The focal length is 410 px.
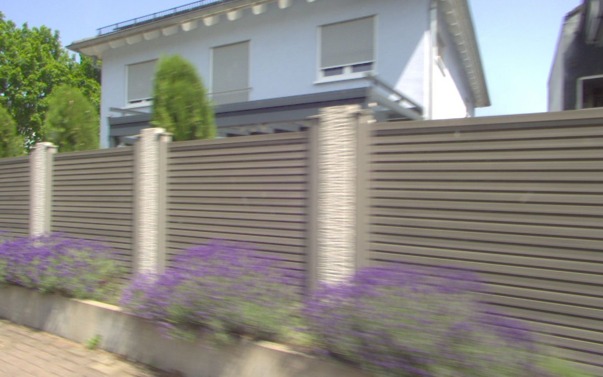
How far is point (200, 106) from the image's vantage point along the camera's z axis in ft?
15.9

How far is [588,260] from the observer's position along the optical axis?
2.41m

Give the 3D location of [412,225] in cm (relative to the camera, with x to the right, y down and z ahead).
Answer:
(82, 26, 298)

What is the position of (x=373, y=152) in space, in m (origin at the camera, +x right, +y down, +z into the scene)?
(0.57, -0.27, 3.16)

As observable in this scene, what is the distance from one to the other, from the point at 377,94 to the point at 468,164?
8.66 ft

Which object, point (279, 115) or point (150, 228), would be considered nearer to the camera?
point (150, 228)

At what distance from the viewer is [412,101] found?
7073 millimetres

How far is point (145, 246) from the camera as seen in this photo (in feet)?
14.7

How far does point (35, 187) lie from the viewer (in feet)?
18.9

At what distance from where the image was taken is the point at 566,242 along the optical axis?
2480mm

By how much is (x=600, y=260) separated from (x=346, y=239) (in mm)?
1648

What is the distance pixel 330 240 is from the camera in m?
3.29

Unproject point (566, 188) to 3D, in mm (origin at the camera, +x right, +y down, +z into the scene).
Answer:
(1649, -2, 2508)

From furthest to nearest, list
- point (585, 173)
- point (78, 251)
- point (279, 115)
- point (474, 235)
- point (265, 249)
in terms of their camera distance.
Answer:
point (279, 115), point (78, 251), point (265, 249), point (474, 235), point (585, 173)

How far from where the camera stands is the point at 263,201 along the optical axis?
147 inches

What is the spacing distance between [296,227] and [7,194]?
5.22m

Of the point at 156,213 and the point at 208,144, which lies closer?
the point at 208,144

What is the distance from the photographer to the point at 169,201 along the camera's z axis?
435 centimetres

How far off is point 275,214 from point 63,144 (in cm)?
393

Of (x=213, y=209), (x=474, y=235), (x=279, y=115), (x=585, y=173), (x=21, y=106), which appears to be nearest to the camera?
(x=585, y=173)

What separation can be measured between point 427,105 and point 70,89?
6.37m

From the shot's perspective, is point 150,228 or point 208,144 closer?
point 208,144

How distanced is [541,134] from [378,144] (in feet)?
3.58
